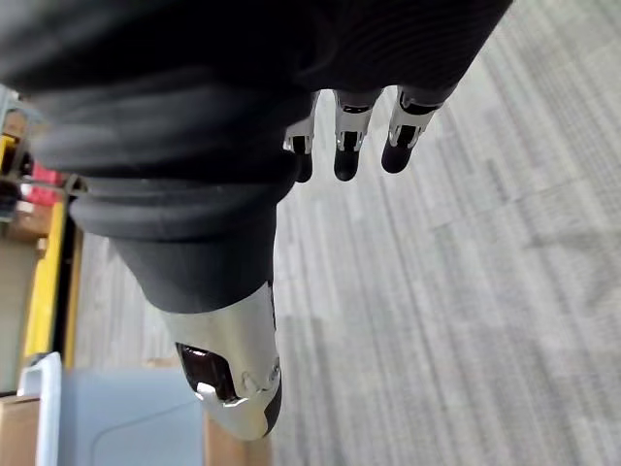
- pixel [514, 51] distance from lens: 58 centimeters.
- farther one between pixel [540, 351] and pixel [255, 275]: Pixel [540, 351].
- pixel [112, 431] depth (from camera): 58 centimeters.
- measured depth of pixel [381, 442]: 62 centimeters.
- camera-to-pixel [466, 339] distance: 55 centimeters.
